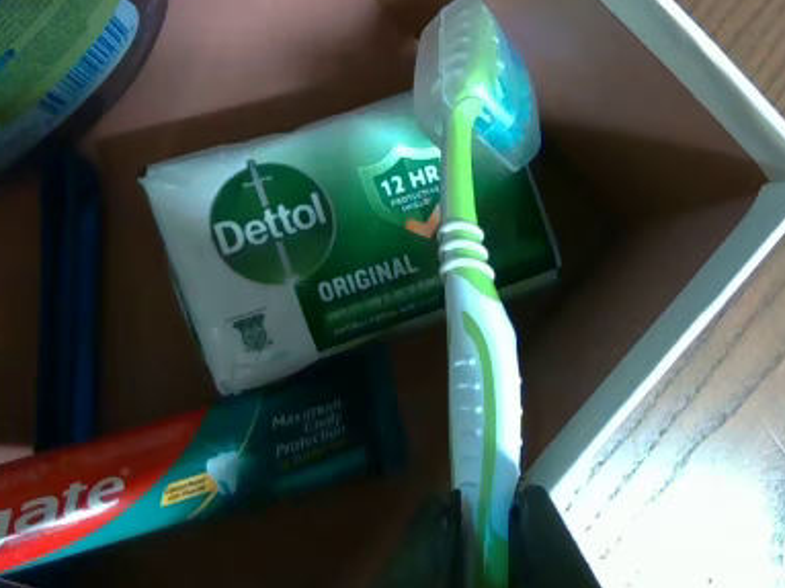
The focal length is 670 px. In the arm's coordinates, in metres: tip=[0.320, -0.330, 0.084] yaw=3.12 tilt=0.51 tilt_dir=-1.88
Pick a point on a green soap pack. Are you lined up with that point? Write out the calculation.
Green soap pack: at (296, 214)
Spot straight below the gripper: (417, 423)
Error right in the picture ≈ -0.030 m
Error up in the picture ≈ 0.051 m
Picture right, in the arm's axes = (cos(yaw), sin(yaw)) = (cos(3.12), sin(3.12)) = (-1.000, 0.022)
Picture up, in the arm's axes = (-sin(yaw), cos(yaw)) = (-0.022, -1.000)
Move = error right × picture right + error up × picture up = -0.030 × (-1.000, 0.022) + 0.051 × (-0.022, -1.000) = (0.029, -0.052) m
New position = tip + move = (0.320, -0.330) + (0.029, -0.052) = (0.349, -0.382) m
Length of the move = √(0.029² + (-0.052)²) = 0.060 m
Lined up (within 0.02 m)? 0.060 ≥ 0.02, so no
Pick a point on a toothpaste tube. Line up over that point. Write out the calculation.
Toothpaste tube: at (302, 433)
Spot straight below the gripper: (417, 423)
Error right in the picture ≈ -0.028 m
Error up in the picture ≈ 0.001 m
Picture right, in the arm's axes = (cos(yaw), sin(yaw)) = (cos(3.12), sin(3.12)) = (-1.000, 0.022)
Picture up, in the arm's axes = (-sin(yaw), cos(yaw)) = (-0.022, -1.000)
Move = error right × picture right + error up × picture up = -0.028 × (-1.000, 0.022) + 0.001 × (-0.022, -1.000) = (0.028, -0.002) m
New position = tip + move = (0.320, -0.330) + (0.028, -0.002) = (0.348, -0.332) m
Length of the move = √(0.028² + (-0.002)²) = 0.028 m
Lined up before the move (within 0.02 m)? 0.028 ≥ 0.02, so no
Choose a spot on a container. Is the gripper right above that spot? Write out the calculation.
Container: at (679, 175)
Spot straight below the gripper: (417, 423)
Error right in the picture ≈ 0.051 m
Error up in the picture ≈ 0.059 m
Picture right, in the arm's axes = (cos(yaw), sin(yaw)) = (cos(3.12), sin(3.12)) = (-1.000, 0.022)
Picture up, in the arm's axes = (-sin(yaw), cos(yaw)) = (-0.022, -1.000)
Move = error right × picture right + error up × picture up = 0.051 × (-1.000, 0.022) + 0.059 × (-0.022, -1.000) = (-0.052, -0.058) m
New position = tip + move = (0.320, -0.330) + (-0.052, -0.058) = (0.268, -0.388) m
Length of the move = √((-0.052)² + (-0.058)²) = 0.078 m
Lined up (within 0.02 m)? 0.078 ≥ 0.02, so no
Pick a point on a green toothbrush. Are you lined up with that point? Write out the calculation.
Green toothbrush: at (474, 101)
Spot straight below the gripper: (417, 423)
Error right in the picture ≈ 0.006 m
Error up in the picture ≈ 0.071 m
Picture right, in the arm's axes = (cos(yaw), sin(yaw)) = (cos(3.12), sin(3.12)) = (-1.000, 0.022)
Picture up, in the arm's axes = (-sin(yaw), cos(yaw)) = (-0.022, -1.000)
Move = error right × picture right + error up × picture up = 0.006 × (-1.000, 0.022) + 0.071 × (-0.022, -1.000) = (-0.008, -0.071) m
New position = tip + move = (0.320, -0.330) + (-0.008, -0.071) = (0.312, -0.401) m
Length of the move = √((-0.008)² + (-0.071)²) = 0.071 m
Lined up (within 0.02 m)? 0.071 ≥ 0.02, so no
